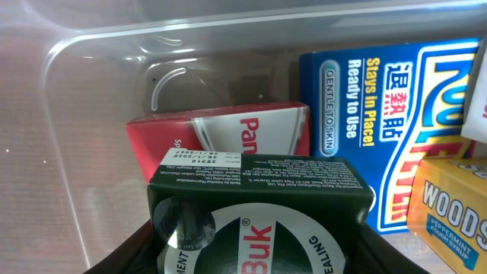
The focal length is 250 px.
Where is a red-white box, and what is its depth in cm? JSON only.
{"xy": [262, 129], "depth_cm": 11.5}
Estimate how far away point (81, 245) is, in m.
0.170
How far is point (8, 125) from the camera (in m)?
0.150
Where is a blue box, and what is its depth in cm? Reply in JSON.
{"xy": [383, 92], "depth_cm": 11.4}
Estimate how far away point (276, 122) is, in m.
0.115
